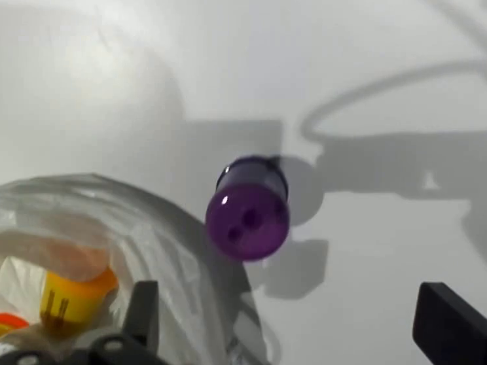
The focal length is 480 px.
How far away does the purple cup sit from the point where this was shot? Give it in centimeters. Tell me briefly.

25.1 cm or so.

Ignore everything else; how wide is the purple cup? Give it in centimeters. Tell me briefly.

Probably around 4.2 cm.

